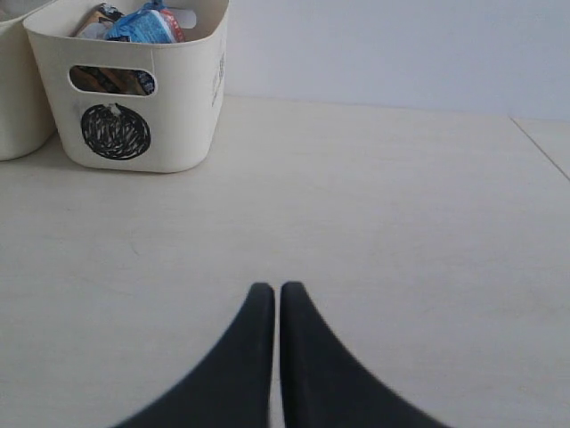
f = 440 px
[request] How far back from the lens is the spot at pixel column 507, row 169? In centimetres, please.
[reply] 53.7 cm
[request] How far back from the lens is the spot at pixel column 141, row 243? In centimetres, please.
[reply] 38.6 cm
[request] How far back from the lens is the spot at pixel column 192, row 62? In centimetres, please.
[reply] 40.7 cm
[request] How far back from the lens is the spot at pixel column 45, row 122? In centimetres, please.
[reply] 48.9 cm
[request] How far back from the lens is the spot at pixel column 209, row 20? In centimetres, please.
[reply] 58.7 cm
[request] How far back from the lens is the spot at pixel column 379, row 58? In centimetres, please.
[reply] 62.2 cm
